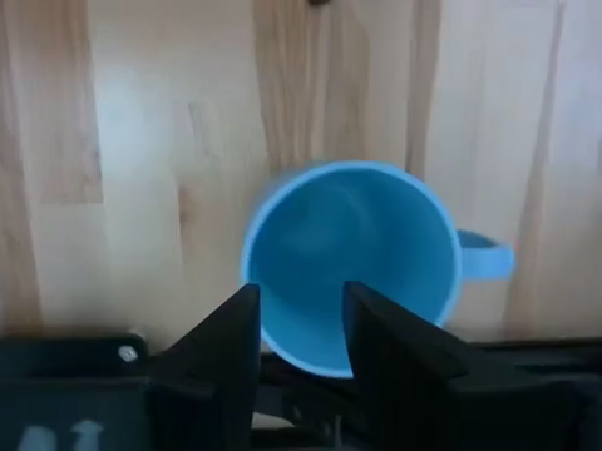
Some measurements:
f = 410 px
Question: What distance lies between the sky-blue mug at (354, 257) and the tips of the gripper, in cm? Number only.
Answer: 14.3

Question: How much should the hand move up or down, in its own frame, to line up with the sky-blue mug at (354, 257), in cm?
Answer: 4.4 down

